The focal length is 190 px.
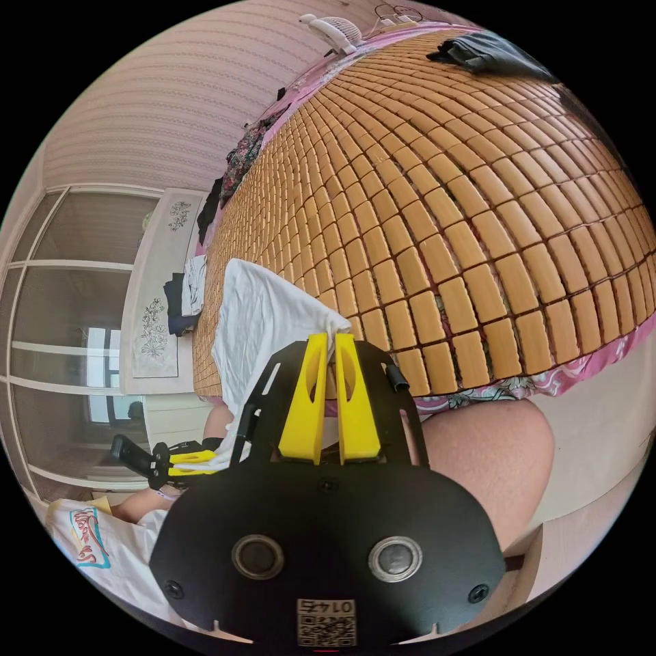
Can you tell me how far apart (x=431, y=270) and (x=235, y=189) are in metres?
0.90

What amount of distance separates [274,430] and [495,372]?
5.25 inches

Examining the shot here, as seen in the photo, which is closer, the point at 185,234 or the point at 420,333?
the point at 420,333

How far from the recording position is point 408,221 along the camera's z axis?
137 mm

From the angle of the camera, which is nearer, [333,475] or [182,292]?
[333,475]

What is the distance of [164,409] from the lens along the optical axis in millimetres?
950

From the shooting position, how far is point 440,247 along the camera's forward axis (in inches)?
4.73

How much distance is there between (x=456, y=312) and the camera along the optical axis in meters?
0.11

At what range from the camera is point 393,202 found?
0.15 m

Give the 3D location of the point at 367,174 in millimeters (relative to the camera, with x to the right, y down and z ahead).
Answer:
(44, -180, 167)

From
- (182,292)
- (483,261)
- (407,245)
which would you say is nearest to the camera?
(483,261)

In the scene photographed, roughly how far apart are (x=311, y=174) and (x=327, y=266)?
17.9cm

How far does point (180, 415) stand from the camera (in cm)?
101.7

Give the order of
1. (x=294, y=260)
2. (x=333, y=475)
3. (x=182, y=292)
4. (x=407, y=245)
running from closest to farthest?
1. (x=333, y=475)
2. (x=407, y=245)
3. (x=294, y=260)
4. (x=182, y=292)

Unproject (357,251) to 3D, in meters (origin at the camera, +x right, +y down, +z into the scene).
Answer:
(0.028, -0.083, 0.177)

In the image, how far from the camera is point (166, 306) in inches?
40.45

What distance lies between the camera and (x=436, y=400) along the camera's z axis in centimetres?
14.6

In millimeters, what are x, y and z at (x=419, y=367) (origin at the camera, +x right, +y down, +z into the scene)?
(69, 24, 134)

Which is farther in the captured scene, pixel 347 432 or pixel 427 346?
pixel 427 346

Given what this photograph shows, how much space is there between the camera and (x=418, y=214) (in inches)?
5.14

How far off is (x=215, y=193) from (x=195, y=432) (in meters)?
1.69

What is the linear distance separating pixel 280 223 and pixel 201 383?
868mm

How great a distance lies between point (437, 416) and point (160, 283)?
161.6 cm
